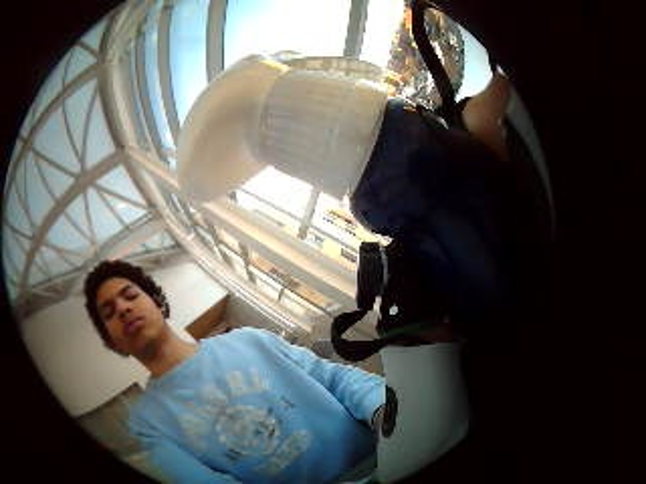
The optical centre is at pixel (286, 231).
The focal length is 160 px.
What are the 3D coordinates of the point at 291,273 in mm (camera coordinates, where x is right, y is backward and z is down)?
(48, -1387, 382)

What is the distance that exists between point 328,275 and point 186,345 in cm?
115.8

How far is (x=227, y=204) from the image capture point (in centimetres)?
169.3

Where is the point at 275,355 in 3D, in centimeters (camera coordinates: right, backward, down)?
(-2.3, -27.4, 26.6)

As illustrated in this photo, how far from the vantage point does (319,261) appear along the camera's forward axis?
1349 millimetres

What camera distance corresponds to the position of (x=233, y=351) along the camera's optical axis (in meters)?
0.279

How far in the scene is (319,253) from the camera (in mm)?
1338

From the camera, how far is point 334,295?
122.9 centimetres

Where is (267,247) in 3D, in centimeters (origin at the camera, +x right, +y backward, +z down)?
(-16.8, -137.5, 14.0)

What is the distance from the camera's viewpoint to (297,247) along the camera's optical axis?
141.2 centimetres

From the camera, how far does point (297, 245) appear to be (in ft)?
4.619

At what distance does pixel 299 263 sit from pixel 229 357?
1068 mm

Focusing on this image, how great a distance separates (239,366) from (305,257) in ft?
3.844

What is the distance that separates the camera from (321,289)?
4.170 feet

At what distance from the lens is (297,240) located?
1411 mm

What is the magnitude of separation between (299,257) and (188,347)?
114.2 centimetres
